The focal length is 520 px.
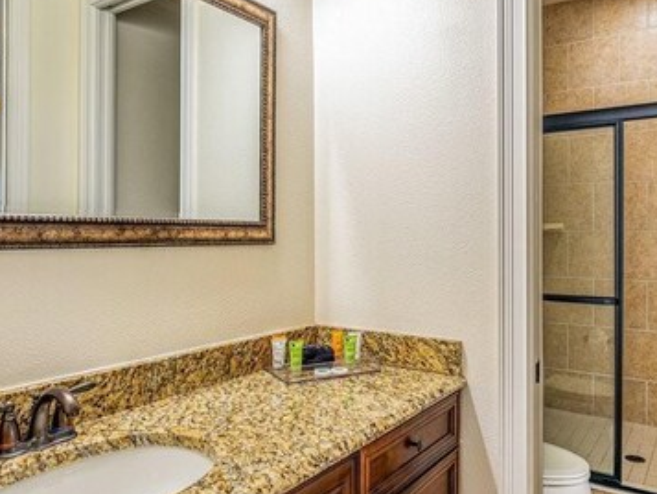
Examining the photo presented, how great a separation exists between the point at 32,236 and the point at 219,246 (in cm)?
51

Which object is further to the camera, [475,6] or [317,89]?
[317,89]

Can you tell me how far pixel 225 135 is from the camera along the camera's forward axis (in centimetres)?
153

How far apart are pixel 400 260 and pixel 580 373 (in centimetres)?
179

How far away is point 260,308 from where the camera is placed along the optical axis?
1.64 metres

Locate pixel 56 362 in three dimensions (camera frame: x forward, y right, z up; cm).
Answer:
(114, -58, -25)

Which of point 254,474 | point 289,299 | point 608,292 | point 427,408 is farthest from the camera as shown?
point 608,292

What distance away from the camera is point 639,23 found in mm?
2979

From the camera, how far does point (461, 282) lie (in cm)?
152

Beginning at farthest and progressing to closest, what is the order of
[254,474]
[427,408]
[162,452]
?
[427,408] > [162,452] > [254,474]

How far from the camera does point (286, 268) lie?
5.67 feet

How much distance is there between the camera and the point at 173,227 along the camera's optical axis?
4.51 ft

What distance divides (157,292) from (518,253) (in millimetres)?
973

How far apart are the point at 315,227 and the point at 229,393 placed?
26.8 inches

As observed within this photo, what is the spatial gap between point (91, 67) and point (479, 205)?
3.47ft

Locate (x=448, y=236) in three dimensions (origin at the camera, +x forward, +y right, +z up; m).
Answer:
(1.54, 0.36, 0.03)

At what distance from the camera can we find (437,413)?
1.39 metres

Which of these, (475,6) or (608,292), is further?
(608,292)

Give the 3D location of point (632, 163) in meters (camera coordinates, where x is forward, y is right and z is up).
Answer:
(3.04, 1.82, 0.50)

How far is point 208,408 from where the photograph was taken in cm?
125

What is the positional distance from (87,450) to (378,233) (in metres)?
1.00

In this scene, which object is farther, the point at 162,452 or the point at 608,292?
the point at 608,292

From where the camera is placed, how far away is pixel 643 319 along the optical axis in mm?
3070
